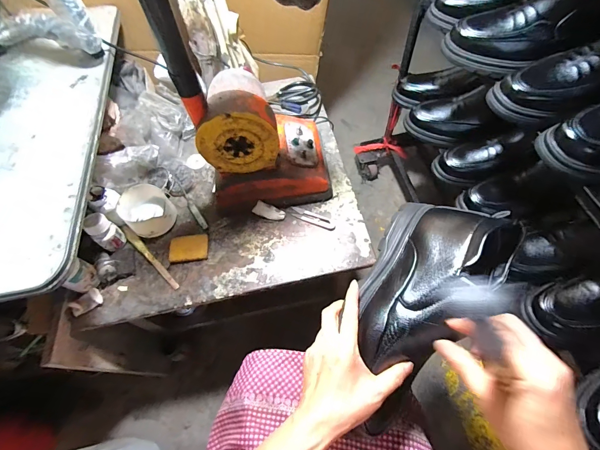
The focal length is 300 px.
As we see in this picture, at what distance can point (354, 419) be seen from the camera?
11.24 inches

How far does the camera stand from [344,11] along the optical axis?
2.284m

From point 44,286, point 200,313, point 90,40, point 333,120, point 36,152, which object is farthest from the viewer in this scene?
point 333,120

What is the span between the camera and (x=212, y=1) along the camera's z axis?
2.144 ft

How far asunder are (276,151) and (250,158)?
46 millimetres

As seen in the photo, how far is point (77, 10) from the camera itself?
0.496 metres

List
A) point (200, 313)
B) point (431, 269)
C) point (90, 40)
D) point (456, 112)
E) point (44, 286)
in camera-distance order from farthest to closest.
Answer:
point (200, 313) > point (456, 112) > point (90, 40) > point (44, 286) > point (431, 269)

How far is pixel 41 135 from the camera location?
1.639 ft

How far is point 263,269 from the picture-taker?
1.896ft

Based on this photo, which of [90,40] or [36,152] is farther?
[90,40]

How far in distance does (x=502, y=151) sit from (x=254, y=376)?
624 mm

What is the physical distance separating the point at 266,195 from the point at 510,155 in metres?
0.494

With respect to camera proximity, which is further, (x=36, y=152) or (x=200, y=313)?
(x=200, y=313)

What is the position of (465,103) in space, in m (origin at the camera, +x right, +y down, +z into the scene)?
(0.375, -0.276, 0.669)

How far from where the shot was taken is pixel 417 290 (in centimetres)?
32.4

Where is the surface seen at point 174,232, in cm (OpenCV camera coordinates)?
(-25.1, 1.4, 62.4)

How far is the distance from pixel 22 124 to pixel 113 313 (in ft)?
1.137

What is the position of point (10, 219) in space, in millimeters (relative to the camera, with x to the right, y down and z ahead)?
(-384, -7, 420)

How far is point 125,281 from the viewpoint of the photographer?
0.576m

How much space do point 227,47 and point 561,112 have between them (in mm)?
684

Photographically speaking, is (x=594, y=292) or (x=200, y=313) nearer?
(x=594, y=292)

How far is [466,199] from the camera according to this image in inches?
23.92

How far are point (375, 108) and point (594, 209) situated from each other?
1.043m
